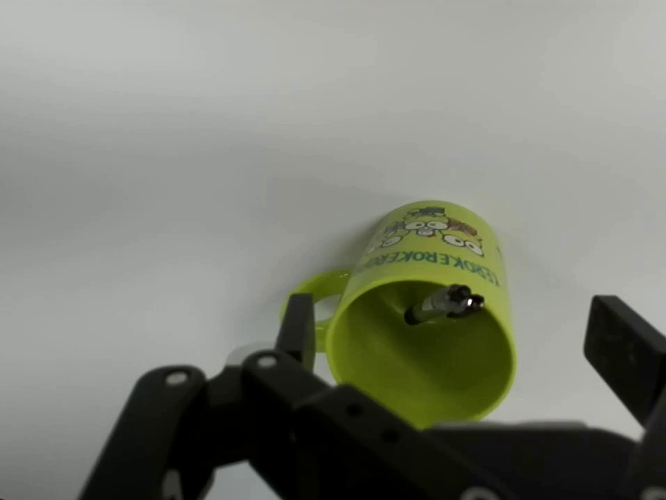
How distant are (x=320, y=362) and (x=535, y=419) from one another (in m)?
0.156

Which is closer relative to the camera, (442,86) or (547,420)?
(442,86)

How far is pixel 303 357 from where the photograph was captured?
0.424 ft

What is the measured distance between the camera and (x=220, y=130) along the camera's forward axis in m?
0.308

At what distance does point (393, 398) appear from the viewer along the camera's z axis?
259mm

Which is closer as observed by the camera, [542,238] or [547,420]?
[542,238]

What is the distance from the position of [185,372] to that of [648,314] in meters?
0.284

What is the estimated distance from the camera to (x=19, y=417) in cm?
48.8

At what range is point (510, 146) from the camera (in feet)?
0.885

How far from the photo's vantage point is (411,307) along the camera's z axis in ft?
0.963

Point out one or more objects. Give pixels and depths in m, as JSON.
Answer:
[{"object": "cup", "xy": [417, 367], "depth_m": 0.284}]

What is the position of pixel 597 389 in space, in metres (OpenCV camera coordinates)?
(0.172, 0.091, 0.322)

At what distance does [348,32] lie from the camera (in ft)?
0.869

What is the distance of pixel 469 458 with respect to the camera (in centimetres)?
8.1

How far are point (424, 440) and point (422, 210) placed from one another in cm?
20.8

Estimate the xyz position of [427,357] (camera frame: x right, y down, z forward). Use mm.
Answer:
(54, 62, 290)

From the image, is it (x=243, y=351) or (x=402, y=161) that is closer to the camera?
(x=402, y=161)

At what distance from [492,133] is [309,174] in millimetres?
108
